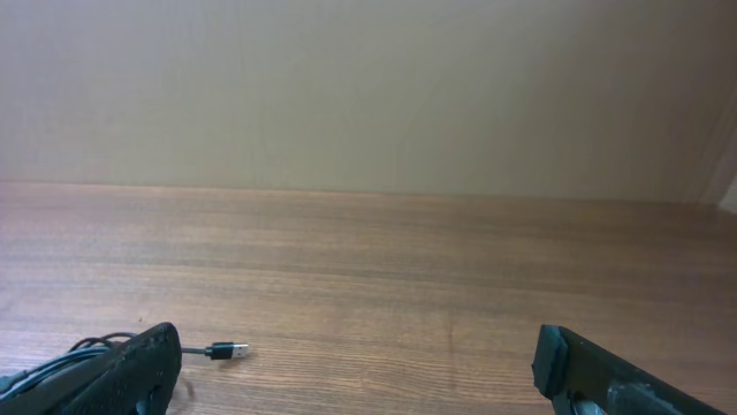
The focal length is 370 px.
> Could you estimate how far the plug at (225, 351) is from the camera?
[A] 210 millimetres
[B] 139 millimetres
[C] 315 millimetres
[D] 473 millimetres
C
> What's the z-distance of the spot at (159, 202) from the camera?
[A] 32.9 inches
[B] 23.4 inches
B
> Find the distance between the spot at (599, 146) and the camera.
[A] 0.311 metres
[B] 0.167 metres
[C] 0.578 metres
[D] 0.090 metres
C
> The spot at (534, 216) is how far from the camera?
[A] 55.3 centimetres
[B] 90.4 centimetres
A
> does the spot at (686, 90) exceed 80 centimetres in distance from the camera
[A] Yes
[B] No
B
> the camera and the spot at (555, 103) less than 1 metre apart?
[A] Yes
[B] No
A
